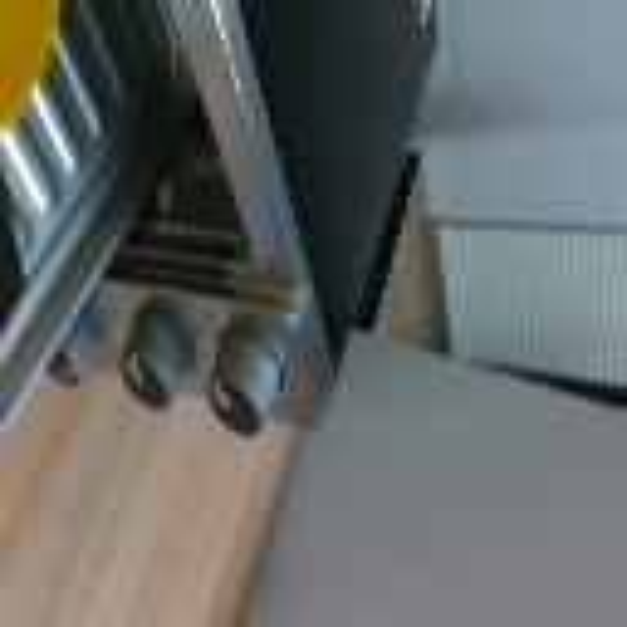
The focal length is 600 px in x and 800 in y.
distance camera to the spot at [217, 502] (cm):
59.9
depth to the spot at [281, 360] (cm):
29.9
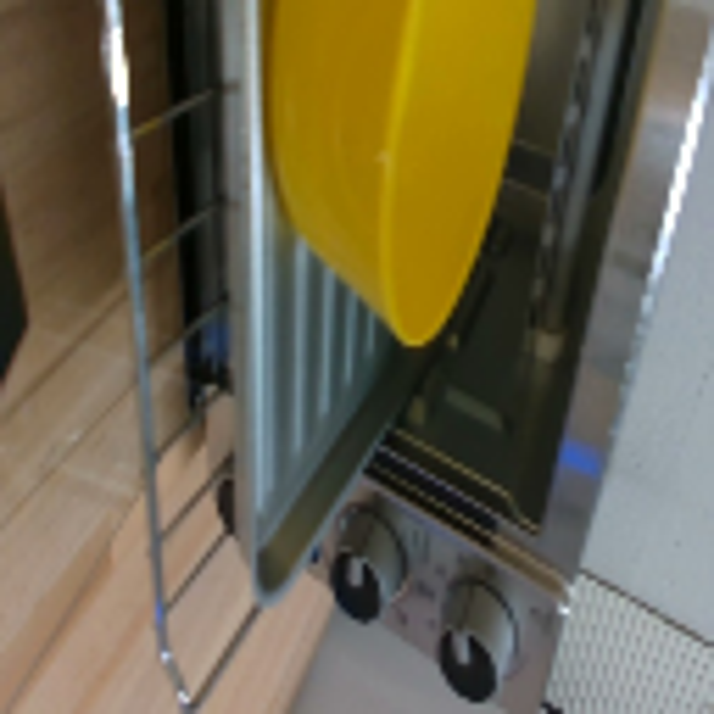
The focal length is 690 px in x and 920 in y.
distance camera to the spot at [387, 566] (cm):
34.5
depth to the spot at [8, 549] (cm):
29.2
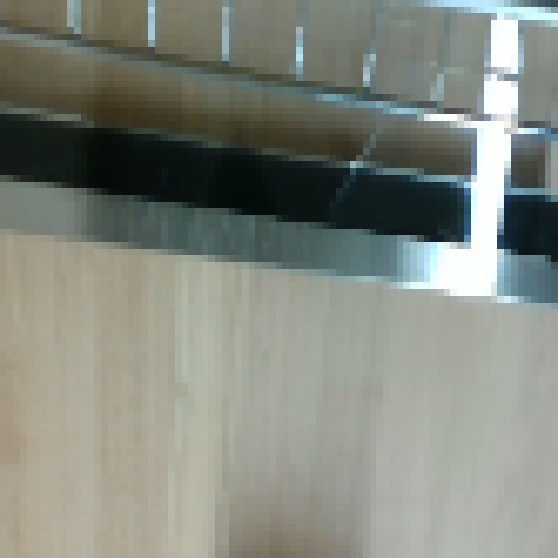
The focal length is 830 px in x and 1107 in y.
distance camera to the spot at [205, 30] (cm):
32.3
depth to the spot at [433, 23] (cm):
33.1
